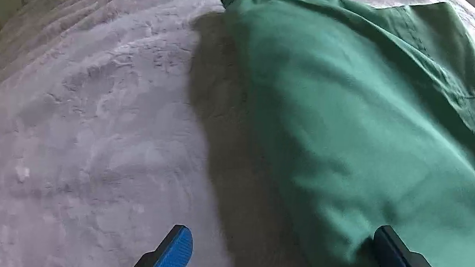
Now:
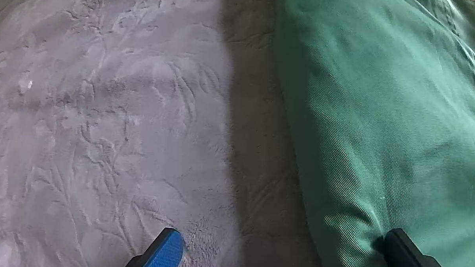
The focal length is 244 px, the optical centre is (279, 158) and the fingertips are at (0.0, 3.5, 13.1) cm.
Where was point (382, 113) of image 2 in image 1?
[359, 168]
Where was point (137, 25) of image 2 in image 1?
[120, 107]
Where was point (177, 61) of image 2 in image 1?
[166, 146]
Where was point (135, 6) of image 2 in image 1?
[115, 87]
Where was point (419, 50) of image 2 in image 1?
[386, 84]
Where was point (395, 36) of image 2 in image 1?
[358, 78]
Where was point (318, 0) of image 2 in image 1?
[275, 60]
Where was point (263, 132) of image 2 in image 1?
[257, 205]
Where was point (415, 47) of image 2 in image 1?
[381, 82]
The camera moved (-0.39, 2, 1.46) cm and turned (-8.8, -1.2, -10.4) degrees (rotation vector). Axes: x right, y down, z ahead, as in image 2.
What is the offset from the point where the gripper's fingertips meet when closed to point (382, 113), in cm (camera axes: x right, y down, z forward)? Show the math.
Match in image 1: (359, 168)
Lens distortion: too large to triangulate
Depth: about 12.1 cm
Right of the camera: about 5.5 cm
Down from the camera: about -2.4 cm
Offset = (right, down, depth) - fingertips = (5.5, -2.4, 12.1) - (0.0, 3.5, 13.1) = (5.5, -5.9, -1.0) cm
Between the fingers? no
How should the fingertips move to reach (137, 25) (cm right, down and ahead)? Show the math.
Match in image 1: (120, 107)
Lens distortion: too large to triangulate
Depth: about 18.0 cm
Right of the camera: about -13.7 cm
Down from the camera: about -12.8 cm
Offset = (right, down, depth) - fingertips = (-13.7, -12.8, 18.0) - (0.0, 3.5, 13.1) = (-13.7, -16.3, 4.9) cm
Between the fingers? no
